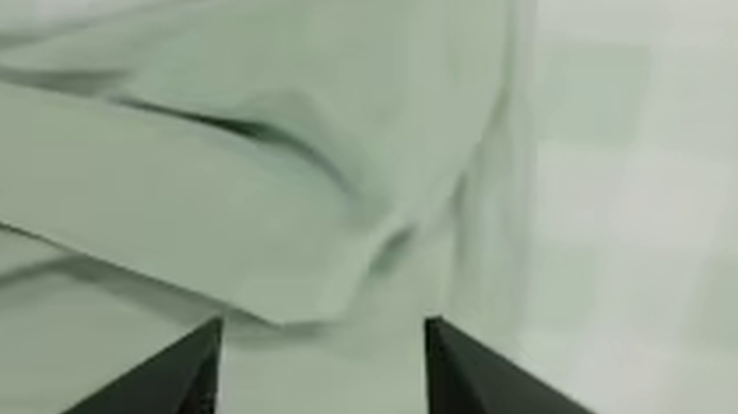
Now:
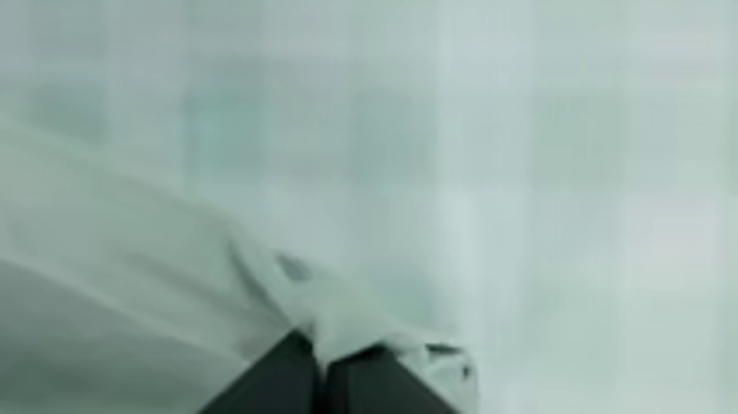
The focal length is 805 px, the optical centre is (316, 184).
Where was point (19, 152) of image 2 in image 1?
out of view
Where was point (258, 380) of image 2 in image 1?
on the gripper
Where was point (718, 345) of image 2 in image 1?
[730, 349]
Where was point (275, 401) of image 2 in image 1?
on the gripper
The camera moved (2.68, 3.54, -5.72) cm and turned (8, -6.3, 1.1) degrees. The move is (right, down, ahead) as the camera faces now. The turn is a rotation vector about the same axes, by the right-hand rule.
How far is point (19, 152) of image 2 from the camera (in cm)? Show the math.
Match in image 1: out of view, so can't triangulate
Estimated depth ≈ 39.1 cm
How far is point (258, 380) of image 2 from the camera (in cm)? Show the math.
Match in image 1: it moves with the camera, so can't triangulate
Estimated depth ≈ 15.3 cm
